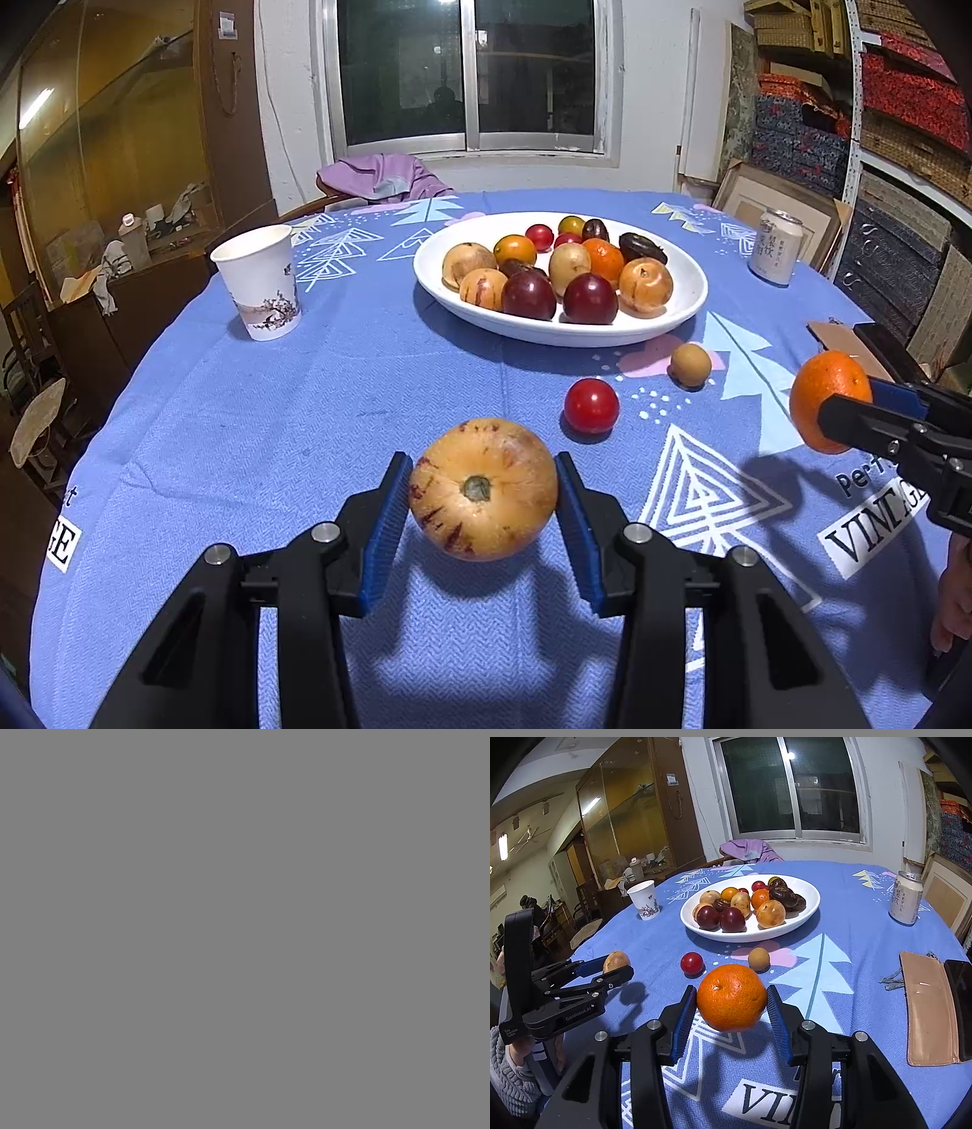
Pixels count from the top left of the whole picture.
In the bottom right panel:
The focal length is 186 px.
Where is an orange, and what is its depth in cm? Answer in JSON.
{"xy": [732, 998], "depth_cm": 10.3}
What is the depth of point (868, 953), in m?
0.208
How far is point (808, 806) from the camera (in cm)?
104.7
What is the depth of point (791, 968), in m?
0.221
